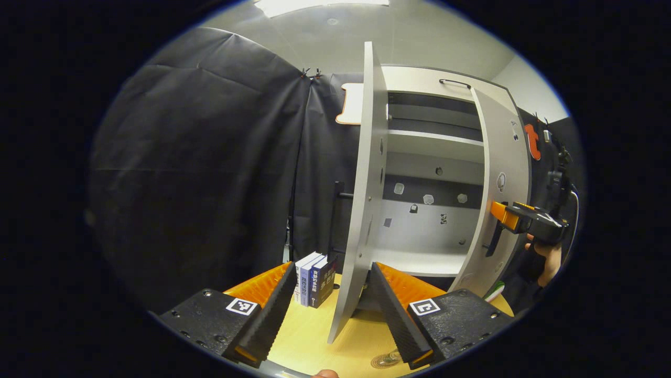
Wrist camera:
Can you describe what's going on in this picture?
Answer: A fisheye view shows a gripper with black and orange fingers in front of an open, pale cabinet, with a few books on a light wooden surface, dark sheeting behind, and another orange-tipped gripper at the right near a cabinet door.
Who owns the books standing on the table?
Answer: The photo doesn't show who owns them, so I can't tell.
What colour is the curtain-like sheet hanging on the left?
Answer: Black.
Distance from the grey cabinet at [419, 92] to the point at [212, 260]?
Answer: about 37 inches
Work out which of the grey cabinet at [419, 92] and the point at [443, 252] is closer to the camera.
Answer: the grey cabinet at [419, 92]
Would you say the point at [477, 175] lies more than 38 inches from where the camera is? Reply YES or NO.
Answer: NO
Which is nearer to us in this shot, the point at [212, 260] or the point at [287, 153]?
Answer: the point at [212, 260]
